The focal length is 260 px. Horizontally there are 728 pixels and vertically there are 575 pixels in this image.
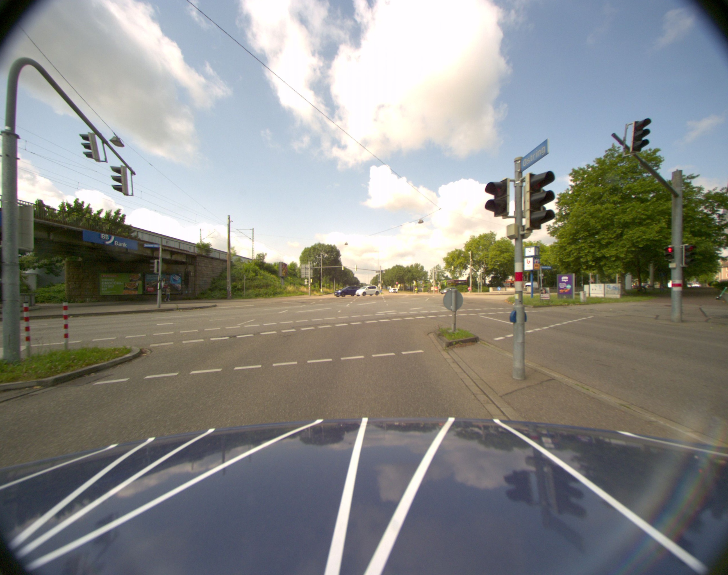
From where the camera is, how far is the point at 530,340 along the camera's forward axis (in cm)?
813

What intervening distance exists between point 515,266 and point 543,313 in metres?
69.4

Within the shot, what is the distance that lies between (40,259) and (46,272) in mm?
6751

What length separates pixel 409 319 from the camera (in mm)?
13286

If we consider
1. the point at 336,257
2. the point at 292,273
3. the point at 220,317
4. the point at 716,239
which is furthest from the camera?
the point at 292,273

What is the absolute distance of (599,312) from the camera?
15.6m

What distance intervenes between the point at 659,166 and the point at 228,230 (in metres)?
40.1

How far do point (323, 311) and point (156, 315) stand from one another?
9.83 metres

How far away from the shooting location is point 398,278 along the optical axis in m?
78.8

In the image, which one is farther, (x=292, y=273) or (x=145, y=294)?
(x=292, y=273)

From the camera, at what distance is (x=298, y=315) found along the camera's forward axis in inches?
566

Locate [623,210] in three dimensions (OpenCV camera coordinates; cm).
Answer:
(2555, -790, 2527)

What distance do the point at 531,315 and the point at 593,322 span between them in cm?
299

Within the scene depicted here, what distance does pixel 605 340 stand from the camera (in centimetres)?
825

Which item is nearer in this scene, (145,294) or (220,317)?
(220,317)

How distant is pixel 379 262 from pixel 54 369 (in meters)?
55.1

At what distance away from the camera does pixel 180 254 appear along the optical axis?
33.4 m

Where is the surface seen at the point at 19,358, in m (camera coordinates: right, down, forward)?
(-6.55, 1.29, 4.83)

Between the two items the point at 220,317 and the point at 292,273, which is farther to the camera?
the point at 292,273

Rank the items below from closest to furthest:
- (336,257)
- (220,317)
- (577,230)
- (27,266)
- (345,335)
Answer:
(345,335) < (220,317) < (577,230) < (27,266) < (336,257)

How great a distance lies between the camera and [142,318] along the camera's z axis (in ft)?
46.7

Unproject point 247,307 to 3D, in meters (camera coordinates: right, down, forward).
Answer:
(-9.26, 1.36, 20.05)

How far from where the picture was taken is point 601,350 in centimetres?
694
